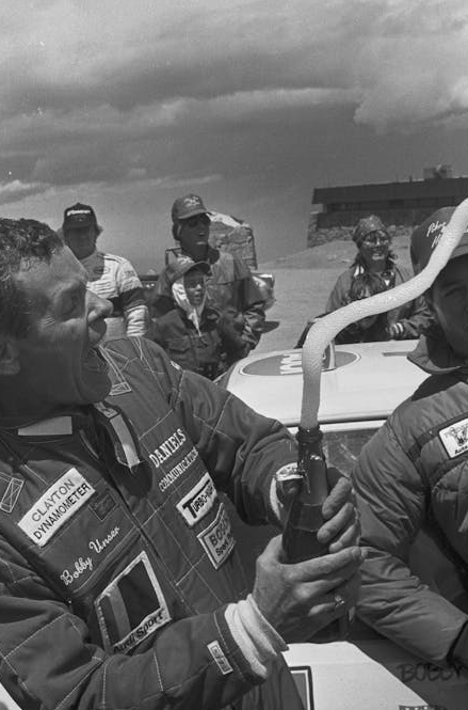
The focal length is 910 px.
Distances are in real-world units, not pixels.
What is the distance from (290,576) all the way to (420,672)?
1067 mm

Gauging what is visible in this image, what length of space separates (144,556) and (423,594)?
0.85 meters

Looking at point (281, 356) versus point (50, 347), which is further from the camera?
point (281, 356)

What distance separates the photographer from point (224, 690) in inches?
52.2

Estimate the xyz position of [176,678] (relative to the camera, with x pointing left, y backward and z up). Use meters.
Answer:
(0.08, -1.32, -0.46)

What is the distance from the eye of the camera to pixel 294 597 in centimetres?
122

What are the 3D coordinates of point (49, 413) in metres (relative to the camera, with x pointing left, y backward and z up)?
(0.30, -1.51, -0.10)

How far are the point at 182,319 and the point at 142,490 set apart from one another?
3.75m

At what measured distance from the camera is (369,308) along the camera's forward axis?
1.02 metres

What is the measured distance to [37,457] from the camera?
1481mm

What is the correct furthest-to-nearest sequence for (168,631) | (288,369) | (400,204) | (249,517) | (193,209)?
(400,204)
(193,209)
(288,369)
(249,517)
(168,631)

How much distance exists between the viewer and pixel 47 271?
1.50 metres

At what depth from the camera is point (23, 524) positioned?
141 centimetres

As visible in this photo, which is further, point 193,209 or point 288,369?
point 193,209

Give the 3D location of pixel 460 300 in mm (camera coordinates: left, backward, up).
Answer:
(-522, -2127, 127)

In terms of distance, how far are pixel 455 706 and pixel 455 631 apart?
0.61ft

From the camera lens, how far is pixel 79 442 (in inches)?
59.7

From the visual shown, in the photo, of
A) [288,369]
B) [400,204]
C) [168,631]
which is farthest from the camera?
[400,204]

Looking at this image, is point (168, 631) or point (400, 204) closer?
point (168, 631)

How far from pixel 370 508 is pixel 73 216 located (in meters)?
3.71

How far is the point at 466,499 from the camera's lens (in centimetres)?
196

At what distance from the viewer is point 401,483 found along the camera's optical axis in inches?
79.9

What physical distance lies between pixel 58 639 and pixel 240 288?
4.23 m
